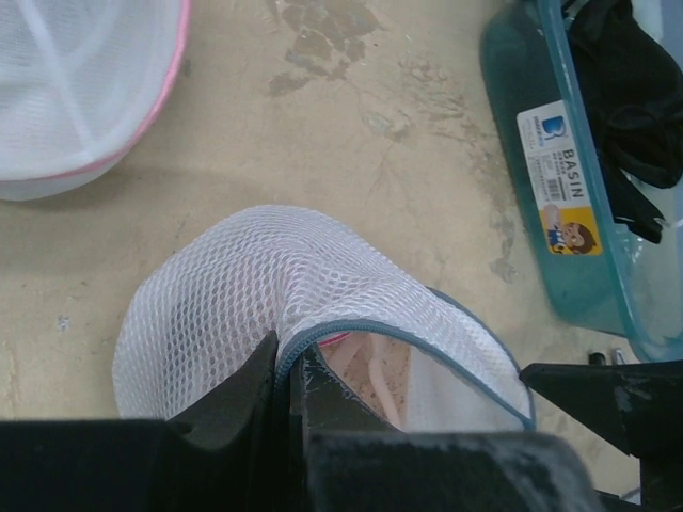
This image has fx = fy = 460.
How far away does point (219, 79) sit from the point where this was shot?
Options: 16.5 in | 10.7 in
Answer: 10.7 in
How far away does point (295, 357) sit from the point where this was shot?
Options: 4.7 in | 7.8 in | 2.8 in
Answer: 4.7 in
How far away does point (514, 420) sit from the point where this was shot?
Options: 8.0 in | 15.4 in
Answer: 8.0 in
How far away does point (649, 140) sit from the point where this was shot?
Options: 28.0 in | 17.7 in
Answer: 17.7 in
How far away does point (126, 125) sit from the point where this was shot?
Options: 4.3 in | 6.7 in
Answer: 6.7 in
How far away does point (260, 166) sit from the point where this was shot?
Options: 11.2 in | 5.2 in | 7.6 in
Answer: 11.2 in
